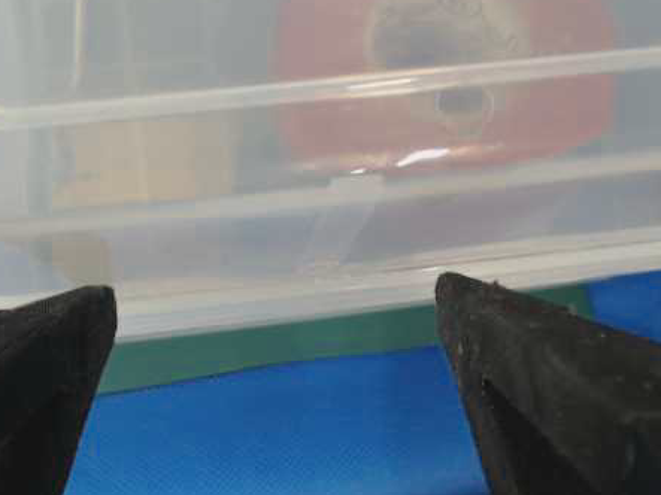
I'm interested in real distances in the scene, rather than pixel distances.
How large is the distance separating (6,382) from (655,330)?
0.228 meters

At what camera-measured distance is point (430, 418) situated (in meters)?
0.279

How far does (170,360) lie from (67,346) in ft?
0.487

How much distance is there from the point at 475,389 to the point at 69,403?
0.057m

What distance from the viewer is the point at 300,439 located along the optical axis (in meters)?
0.273

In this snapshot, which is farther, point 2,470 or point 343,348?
point 343,348

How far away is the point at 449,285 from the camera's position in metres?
0.150

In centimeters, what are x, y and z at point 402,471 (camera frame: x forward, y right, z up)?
(27.4, 2.0, -6.3)

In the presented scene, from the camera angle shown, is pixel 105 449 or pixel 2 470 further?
pixel 105 449

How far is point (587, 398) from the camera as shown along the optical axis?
98mm

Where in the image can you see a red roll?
(440, 33)

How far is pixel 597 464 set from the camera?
96mm

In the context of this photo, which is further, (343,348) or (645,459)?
(343,348)

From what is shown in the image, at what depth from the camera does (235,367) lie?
277 millimetres

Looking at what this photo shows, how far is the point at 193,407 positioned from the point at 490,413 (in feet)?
0.504

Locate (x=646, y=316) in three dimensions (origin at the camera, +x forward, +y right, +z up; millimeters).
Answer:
(293, 94, -21)

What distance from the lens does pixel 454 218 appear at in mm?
227

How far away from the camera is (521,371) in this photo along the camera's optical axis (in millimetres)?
117
